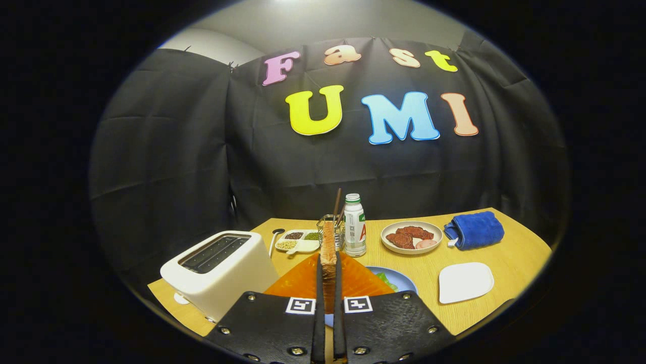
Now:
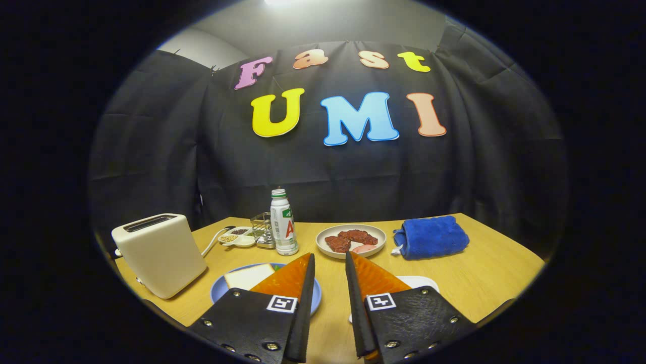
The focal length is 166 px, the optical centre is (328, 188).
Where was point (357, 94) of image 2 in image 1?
[397, 93]
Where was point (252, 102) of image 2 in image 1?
[287, 98]
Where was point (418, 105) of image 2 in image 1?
[452, 105]
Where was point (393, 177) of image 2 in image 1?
[435, 174]
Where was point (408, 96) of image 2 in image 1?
[442, 96]
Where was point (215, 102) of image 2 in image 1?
[241, 100]
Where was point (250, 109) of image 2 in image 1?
[286, 106]
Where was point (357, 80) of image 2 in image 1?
[393, 79]
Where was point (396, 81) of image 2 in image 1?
[429, 81]
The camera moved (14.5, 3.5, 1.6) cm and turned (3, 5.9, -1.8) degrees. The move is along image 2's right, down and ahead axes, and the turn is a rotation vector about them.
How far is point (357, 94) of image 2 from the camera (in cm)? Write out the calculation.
Match in image 1: (397, 93)
Lens distortion: too large to triangulate
Depth by eye ~ 69.5 cm
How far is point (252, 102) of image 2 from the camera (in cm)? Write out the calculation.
Match in image 1: (287, 98)
Lens distortion: too large to triangulate
Depth by eye ~ 77.6 cm
